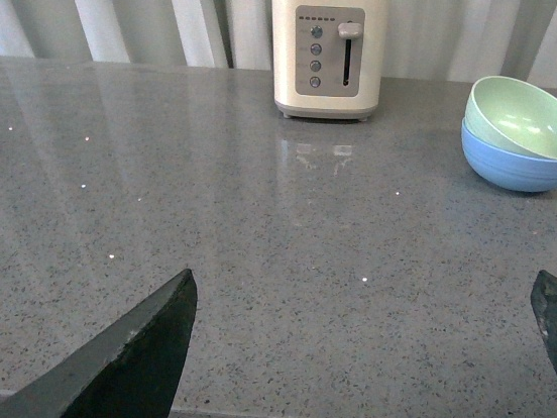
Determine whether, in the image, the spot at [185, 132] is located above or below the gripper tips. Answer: Above.
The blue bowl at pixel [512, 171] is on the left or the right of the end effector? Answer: Right.
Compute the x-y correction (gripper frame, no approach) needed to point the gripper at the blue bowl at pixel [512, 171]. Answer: 17.6 cm to the right; 10.2 cm down.
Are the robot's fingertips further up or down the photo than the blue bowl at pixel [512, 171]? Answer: Down.
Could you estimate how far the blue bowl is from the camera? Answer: 39.1 cm.
